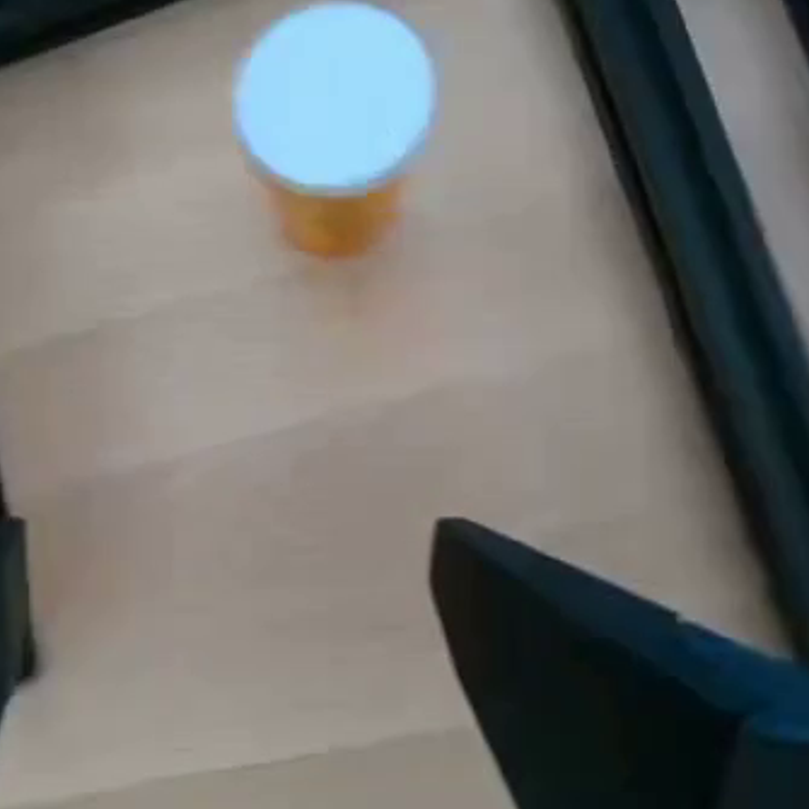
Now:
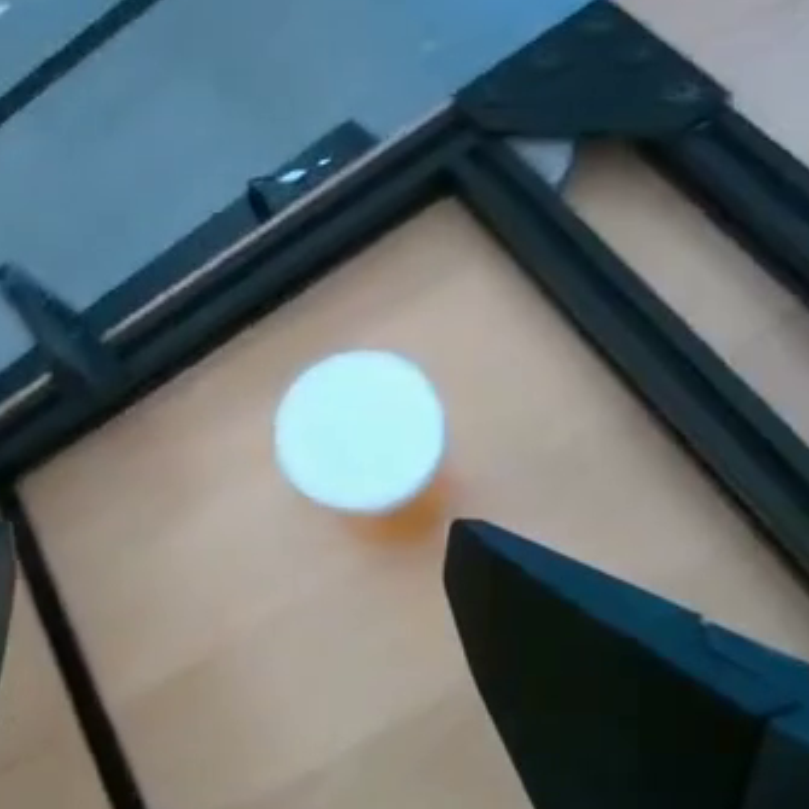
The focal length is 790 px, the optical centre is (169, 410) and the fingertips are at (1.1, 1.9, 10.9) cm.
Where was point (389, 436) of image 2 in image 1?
[365, 107]
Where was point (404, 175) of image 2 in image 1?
out of view
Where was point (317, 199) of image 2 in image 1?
out of view
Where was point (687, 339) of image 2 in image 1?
[702, 106]
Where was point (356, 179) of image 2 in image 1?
out of view
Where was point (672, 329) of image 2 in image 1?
[692, 92]
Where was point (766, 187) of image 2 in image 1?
out of view
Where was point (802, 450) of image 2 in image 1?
[776, 290]
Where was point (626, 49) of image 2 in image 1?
out of view
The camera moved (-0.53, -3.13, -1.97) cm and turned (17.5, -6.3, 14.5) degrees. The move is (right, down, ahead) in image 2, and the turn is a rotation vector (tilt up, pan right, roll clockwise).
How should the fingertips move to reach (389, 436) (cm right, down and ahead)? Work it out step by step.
Match in image 1: (365, 107)
Lens distortion: small
With the camera's turn undone = (365, 107) rotated by (-17.5, 6.3, -14.5) degrees = (392, 308)
Disparity in y = 308 - 436 = -128 px
Pixels from centre = 308 - 410 = -102 px
Depth = (focal length * move down - pixels from centre * move ahead) / disparity = (790 * (-3.13) - (-102) * (-1.97)) / (-128) = (-2472.7 - 200.94) / (-128) = -2673.64 / (-128) = 20.9 cm
Right of the camera = (x - centre x) * depth / focal length = (389 - 169) * 20.9 / 790 = 5.8 cm
Down from the camera = (y - centre y) * depth / focal length = (436 - 410) * 20.9 / 790 = 0.7 cm
Offset = (right, down, depth) - fingertips = (5.8, 0.7, 20.9) - (1.1, 1.9, 10.9) = (4.7, -1.2, 10.0) cm
If I closed now, would that point be between the fingertips? no
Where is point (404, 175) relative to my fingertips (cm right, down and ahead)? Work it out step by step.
Match in image 1: out of view, so can't triangulate
Depth: about 28.0 cm
Right of the camera = (x - centre x) * depth / focal length = (404 - 169) * 28.0 / 790 = 8.3 cm
Down from the camera = (y - centre y) * depth / focal length = (175 - 410) * 28.0 / 790 = -8.3 cm
Offset = (right, down, depth) - fingertips = (8.3, -8.3, 28.0) - (1.1, 1.9, 10.9) = (7.2, -10.2, 17.1) cm
If I closed now, would that point be between the fingertips? no
